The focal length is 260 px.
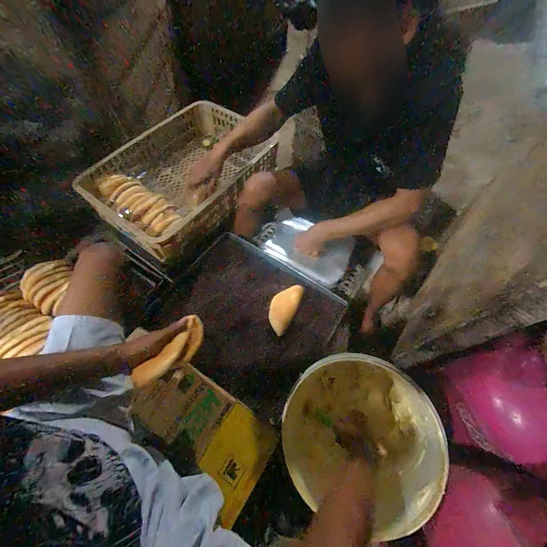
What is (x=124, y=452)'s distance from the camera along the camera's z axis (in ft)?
1.369

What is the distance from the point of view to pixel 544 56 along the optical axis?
0.861 metres

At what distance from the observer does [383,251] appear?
29.42 inches

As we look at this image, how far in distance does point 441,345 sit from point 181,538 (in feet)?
2.051

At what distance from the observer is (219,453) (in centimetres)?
55.6

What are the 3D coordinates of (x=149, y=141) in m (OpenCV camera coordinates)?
(-0.420, -0.447, 0.872)

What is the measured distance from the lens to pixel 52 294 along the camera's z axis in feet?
2.773

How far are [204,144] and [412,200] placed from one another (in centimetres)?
77.6

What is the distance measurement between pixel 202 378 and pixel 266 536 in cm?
32.3

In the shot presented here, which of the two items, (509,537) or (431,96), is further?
(431,96)

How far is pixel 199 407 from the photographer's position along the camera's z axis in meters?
0.598

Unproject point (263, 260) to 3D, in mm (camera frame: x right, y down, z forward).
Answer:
(-33, -42, 859)

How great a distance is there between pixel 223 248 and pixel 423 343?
661 millimetres

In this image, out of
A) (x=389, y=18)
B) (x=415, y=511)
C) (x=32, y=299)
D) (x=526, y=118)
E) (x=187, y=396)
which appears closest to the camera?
(x=415, y=511)

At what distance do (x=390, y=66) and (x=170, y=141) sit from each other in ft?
2.603

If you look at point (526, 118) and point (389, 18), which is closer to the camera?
point (389, 18)

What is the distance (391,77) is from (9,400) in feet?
4.256

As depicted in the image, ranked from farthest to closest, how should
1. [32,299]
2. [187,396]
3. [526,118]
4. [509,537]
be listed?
[526,118], [32,299], [187,396], [509,537]

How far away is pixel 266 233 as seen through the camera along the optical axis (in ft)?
3.209

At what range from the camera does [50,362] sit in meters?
0.420

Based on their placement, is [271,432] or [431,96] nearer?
[271,432]

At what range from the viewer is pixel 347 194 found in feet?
3.116

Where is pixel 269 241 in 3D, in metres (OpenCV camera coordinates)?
(-0.014, -0.106, 0.857)
